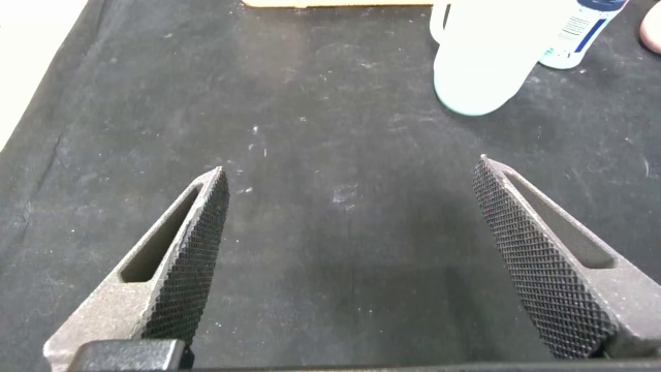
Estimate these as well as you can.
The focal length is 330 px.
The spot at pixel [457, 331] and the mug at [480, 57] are nineteen centimetres apart.
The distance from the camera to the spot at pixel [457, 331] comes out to twenty centimetres.
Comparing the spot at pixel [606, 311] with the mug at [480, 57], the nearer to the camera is the spot at pixel [606, 311].
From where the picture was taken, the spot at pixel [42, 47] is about thirty-four centimetres away.
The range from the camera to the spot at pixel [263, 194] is twenty-five centimetres.
